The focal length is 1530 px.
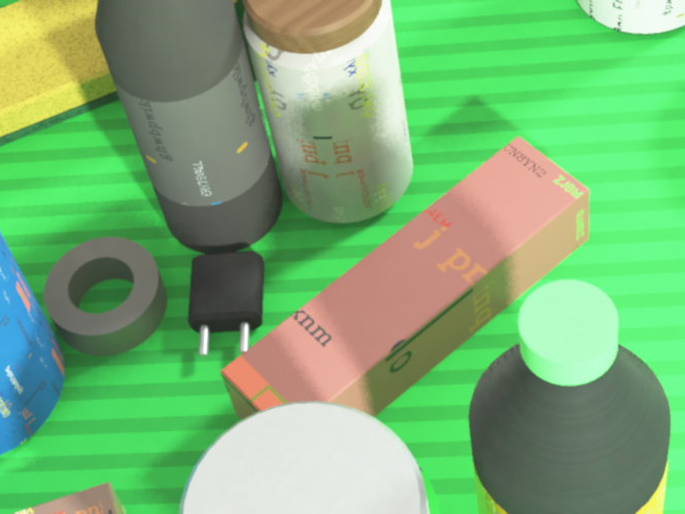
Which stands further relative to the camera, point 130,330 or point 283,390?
point 130,330

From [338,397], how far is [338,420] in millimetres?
131

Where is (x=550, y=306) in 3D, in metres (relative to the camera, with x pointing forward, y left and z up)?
(0.470, -0.064, -0.015)

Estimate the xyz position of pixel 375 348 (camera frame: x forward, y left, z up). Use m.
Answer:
(0.657, -0.014, -0.039)

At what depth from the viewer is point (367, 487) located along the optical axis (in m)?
0.502

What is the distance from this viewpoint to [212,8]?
24.91 inches

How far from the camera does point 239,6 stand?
0.756 metres

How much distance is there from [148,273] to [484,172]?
0.540ft

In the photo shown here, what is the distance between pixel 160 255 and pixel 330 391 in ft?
0.473

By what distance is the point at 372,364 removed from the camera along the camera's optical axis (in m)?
0.653

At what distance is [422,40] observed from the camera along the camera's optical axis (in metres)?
0.808

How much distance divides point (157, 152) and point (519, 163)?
165mm

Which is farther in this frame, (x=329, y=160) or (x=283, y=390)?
(x=329, y=160)

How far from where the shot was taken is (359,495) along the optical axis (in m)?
0.501

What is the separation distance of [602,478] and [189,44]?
0.841 ft

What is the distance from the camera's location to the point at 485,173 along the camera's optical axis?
70.3 centimetres

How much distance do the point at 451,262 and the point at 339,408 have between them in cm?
17.2

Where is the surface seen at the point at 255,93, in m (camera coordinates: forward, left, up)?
(0.693, 0.040, 0.074)

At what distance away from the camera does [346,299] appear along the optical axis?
2.208 ft

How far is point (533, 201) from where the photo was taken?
69.0cm
